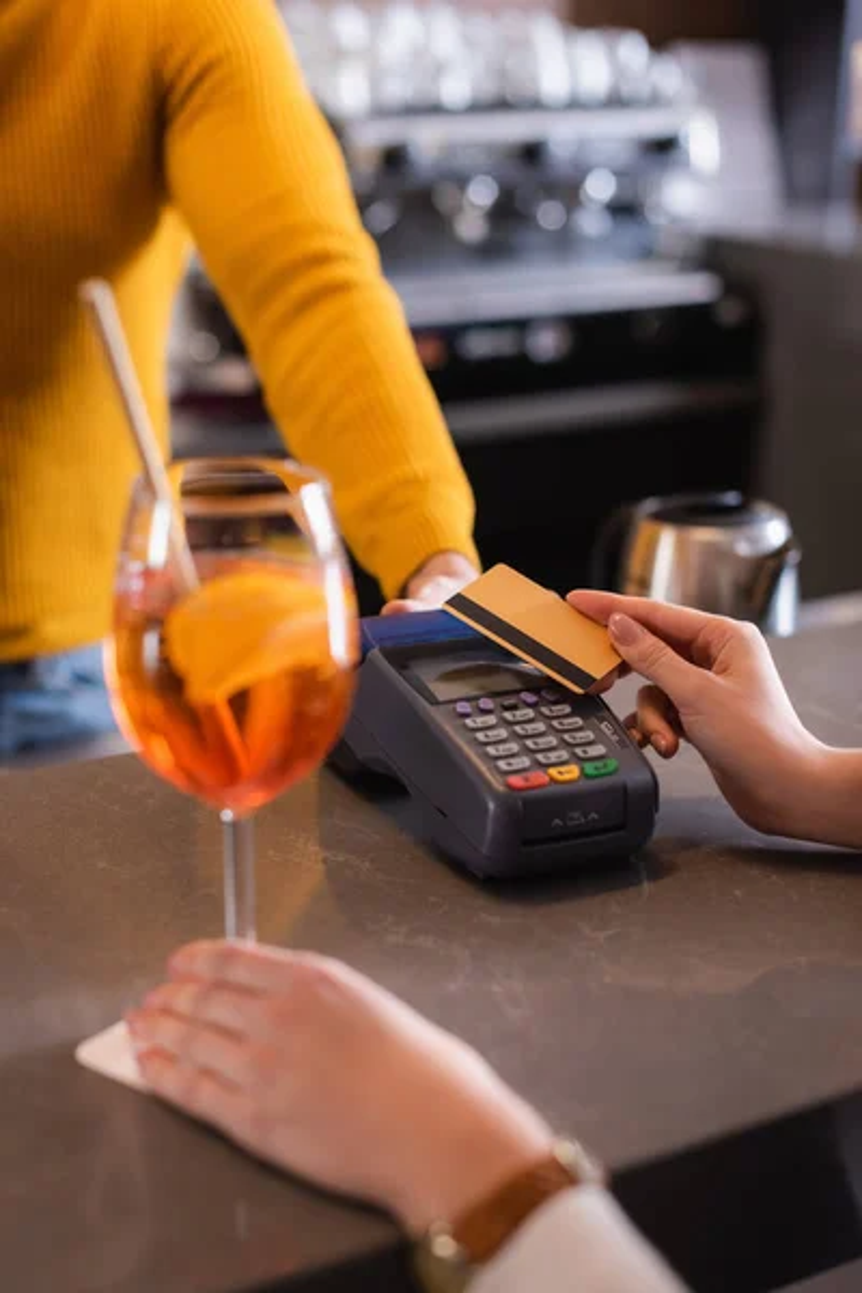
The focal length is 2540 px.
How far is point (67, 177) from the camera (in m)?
1.69
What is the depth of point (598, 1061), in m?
0.96
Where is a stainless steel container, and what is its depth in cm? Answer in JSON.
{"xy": [707, 557], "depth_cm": 160.9}
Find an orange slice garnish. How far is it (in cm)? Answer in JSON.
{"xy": [244, 632], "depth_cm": 91.7}
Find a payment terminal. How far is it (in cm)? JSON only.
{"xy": [496, 751], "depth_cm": 111.5}
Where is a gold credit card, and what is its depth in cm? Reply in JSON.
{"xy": [537, 628], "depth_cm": 118.6}
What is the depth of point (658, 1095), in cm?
93.6
